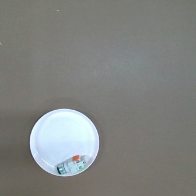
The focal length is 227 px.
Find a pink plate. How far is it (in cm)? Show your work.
Pixel: (64, 143)
Edges: (40, 118), (88, 167)
Size in pixels = sqrt((88 - 40)**2 + (167 - 118)**2) = 69 px
True size ~ 18.3 cm
Distance = focal length * true size / size in pixels = 227 * 18.3 / 69 = 60.2 cm
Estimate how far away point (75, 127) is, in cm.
60.8
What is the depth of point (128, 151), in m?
0.63
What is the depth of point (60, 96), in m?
0.60
